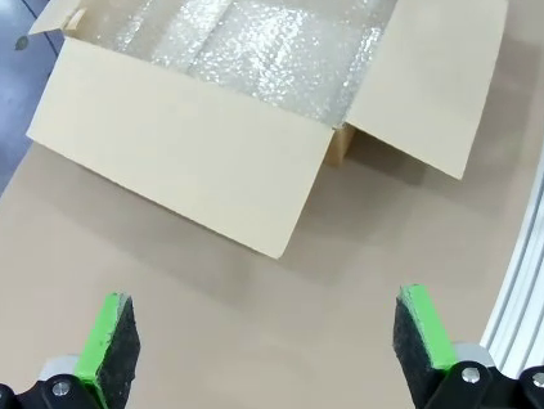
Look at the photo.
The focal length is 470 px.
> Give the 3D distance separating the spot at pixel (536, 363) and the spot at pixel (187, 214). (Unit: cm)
49.3 centimetres
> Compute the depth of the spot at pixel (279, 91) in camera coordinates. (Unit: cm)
53.5 centimetres
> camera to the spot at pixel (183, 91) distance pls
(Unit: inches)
17.7 inches
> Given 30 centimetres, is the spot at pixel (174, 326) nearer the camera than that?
No
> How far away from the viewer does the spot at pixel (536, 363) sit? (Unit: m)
0.534 metres
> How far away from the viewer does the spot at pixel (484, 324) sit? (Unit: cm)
43.8 centimetres
